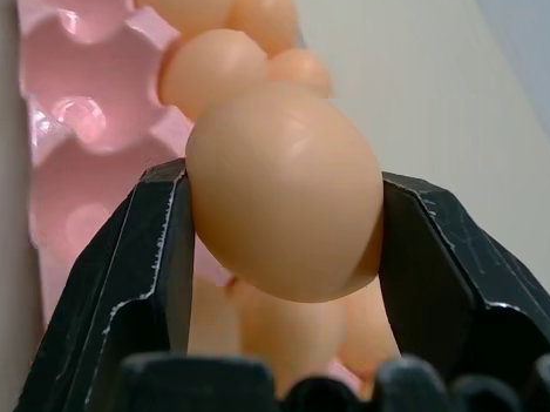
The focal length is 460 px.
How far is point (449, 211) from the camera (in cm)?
7.4
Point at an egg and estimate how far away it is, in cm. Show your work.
Pixel: (285, 175)
Opposite edges: (284, 83), (284, 298)
Size in pixels = 298 - 83 = 215 px
Physical size ≈ 4.1 cm
Distance from the camera = focal length · physical size / size in pixels = 460 · 4.1 / 215 = 8.8 cm
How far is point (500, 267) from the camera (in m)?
0.065
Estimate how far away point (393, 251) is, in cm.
8.3
